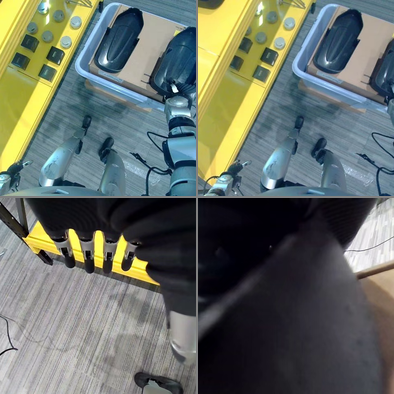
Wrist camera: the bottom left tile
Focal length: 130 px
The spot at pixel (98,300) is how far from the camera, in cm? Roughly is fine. 65cm.
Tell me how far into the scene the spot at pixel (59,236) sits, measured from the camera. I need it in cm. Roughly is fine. I'd estimate 10cm.
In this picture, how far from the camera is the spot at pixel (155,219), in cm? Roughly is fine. Looks like 5cm.
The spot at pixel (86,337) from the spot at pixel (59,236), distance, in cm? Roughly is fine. Estimated: 57cm.
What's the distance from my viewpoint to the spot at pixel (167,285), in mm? Around 61mm.
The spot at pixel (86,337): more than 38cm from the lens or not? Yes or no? Yes
